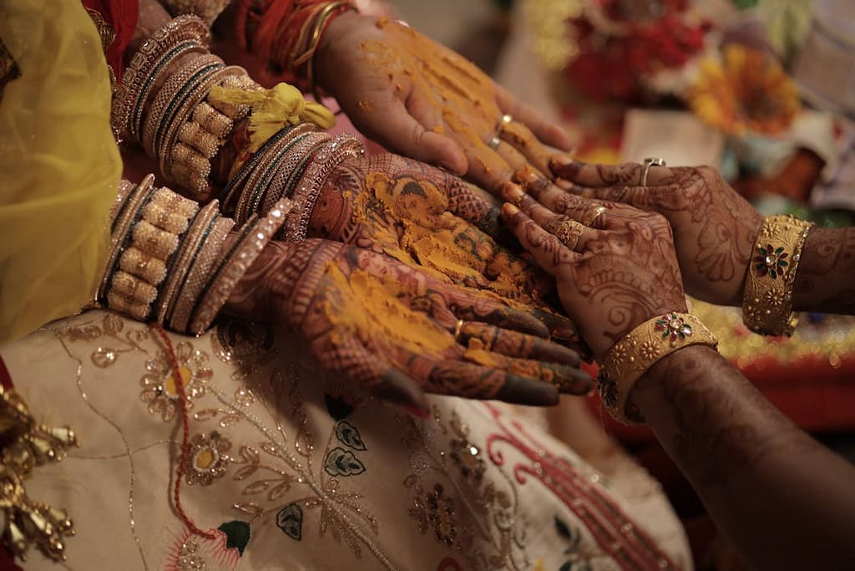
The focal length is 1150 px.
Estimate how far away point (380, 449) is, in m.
0.547
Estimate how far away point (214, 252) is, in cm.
51.1
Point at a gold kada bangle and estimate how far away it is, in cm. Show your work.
Pixel: (645, 358)
Edges: (601, 399), (692, 315)
Span in pixels = √((692 − 601)² + (399 − 315)²) = 124 px
True span ≈ 5.8 cm
Depth = focal length × true span ÷ span in pixels = 1150 × 5.8 ÷ 124 = 53.8 cm
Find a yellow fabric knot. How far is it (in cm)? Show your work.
Pixel: (274, 109)
Edges: (209, 98), (334, 117)
Span in pixels = √((334 − 209)² + (117 − 98)²) = 126 px
True span ≈ 6.3 cm
Depth = focal length × true span ÷ span in pixels = 1150 × 6.3 ÷ 126 = 57.5 cm
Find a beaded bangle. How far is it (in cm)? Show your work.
Pixel: (236, 266)
Edges: (189, 331), (284, 200)
Span in pixels = √((284 − 189)² + (331 − 200)²) = 162 px
True span ≈ 7.2 cm
Depth = focal length × true span ÷ span in pixels = 1150 × 7.2 ÷ 162 = 51.1 cm
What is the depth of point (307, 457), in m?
0.534
